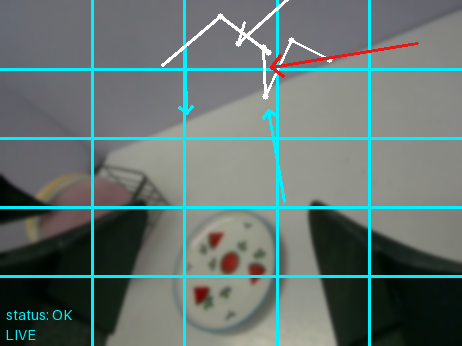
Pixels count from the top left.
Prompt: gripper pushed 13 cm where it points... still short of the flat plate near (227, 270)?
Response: no

